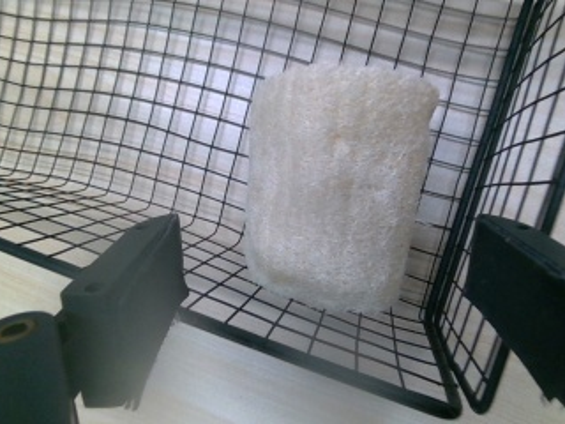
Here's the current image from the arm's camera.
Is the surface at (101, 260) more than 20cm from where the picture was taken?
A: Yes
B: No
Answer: B
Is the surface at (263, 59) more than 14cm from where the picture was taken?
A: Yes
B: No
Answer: A
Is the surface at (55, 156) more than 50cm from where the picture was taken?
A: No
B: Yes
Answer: A
